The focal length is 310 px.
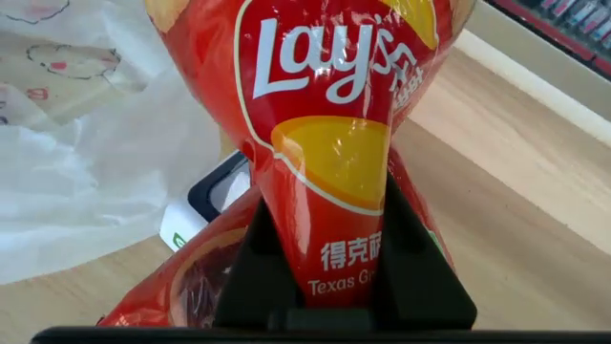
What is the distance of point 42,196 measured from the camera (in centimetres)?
15.1

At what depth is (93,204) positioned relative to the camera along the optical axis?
0.570 ft

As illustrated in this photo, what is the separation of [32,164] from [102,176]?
3.0 centimetres

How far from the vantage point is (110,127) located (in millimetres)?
162

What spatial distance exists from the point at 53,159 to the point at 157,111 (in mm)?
60

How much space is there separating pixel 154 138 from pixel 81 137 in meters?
0.039

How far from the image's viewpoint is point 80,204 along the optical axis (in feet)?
0.554

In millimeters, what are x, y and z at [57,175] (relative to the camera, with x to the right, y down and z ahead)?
(-120, 0, 149)

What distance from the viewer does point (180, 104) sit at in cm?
20.3

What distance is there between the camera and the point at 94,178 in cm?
16.3

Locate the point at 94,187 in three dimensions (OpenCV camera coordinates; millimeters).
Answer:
(-113, 7, 166)

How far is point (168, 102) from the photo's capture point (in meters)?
0.195

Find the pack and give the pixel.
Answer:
[328, 124]

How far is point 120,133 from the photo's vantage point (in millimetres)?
167
